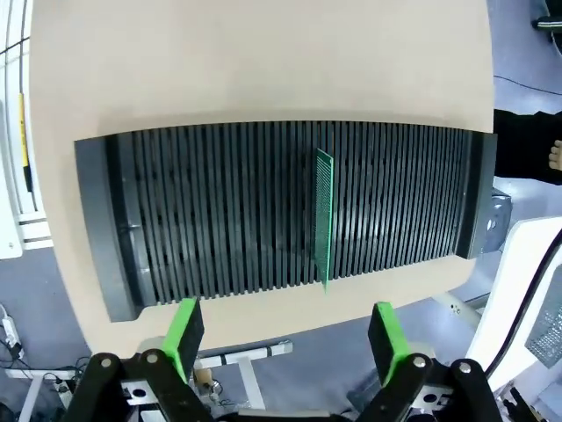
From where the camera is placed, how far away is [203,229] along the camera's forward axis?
0.301 metres

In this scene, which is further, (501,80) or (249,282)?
(501,80)

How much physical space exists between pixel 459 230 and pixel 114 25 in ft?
1.602

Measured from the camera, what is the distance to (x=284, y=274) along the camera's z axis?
0.342m

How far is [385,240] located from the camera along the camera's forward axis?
0.367 m

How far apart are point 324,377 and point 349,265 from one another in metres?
1.639

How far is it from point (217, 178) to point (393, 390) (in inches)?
9.69

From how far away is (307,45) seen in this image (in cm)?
29.1

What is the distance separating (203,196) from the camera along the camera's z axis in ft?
0.947

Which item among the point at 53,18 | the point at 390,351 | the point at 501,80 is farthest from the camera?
the point at 501,80

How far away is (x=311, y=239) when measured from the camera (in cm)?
33.5

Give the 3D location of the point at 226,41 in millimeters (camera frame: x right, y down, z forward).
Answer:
(-54, -172, 269)

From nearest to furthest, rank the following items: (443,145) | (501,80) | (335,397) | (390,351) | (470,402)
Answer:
(470,402), (390,351), (443,145), (501,80), (335,397)

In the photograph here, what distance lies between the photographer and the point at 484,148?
344 millimetres

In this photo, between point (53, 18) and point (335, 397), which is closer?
point (53, 18)

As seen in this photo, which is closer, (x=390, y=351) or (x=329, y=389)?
(x=390, y=351)

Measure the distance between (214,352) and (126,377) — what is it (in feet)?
4.865

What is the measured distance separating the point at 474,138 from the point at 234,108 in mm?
307

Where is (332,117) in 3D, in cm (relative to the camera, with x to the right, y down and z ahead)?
(5.4, -11.0, 32.4)

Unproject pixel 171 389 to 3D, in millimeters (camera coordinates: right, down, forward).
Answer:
(-32, 49, 78)

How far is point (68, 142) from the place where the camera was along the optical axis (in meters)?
0.253

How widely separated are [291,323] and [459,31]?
1.515 feet

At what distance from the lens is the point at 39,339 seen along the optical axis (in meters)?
1.155
